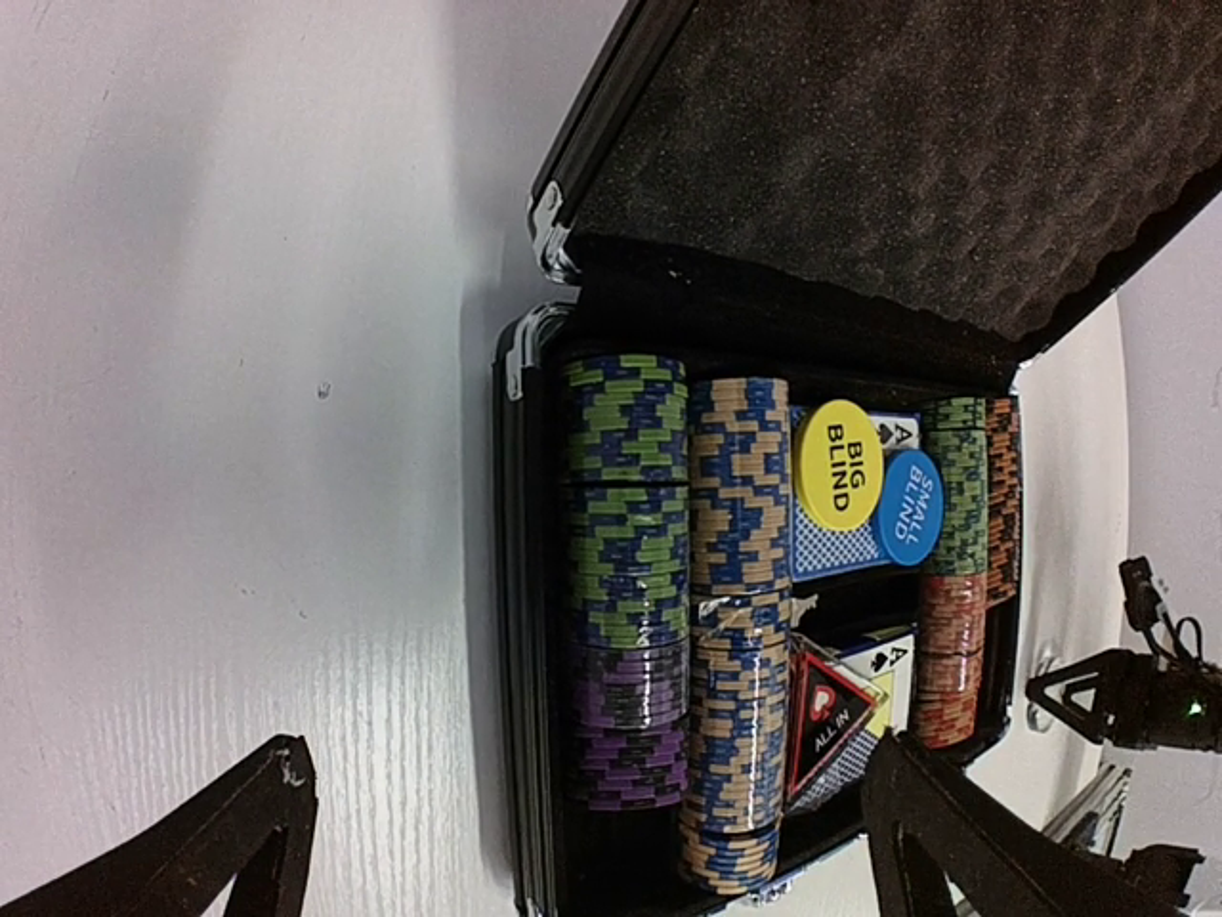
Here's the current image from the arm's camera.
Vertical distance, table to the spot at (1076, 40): 6.0 in
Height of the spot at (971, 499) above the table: 1.8 in
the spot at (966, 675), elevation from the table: 1.8 in
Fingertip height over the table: 4.3 in
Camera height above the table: 7.6 in
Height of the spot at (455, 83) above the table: 0.0 in
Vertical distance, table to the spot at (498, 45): 0.0 in
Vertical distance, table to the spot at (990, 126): 4.5 in
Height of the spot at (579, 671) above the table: 1.4 in
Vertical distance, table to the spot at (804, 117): 3.5 in
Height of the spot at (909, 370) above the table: 1.5 in
